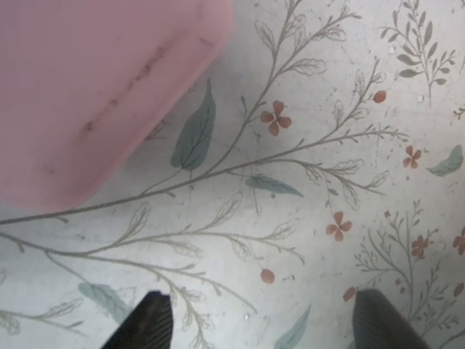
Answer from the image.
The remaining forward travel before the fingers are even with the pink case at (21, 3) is 2 cm.
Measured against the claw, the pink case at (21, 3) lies left.
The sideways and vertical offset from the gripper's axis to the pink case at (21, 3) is 6 cm left and 8 cm up.
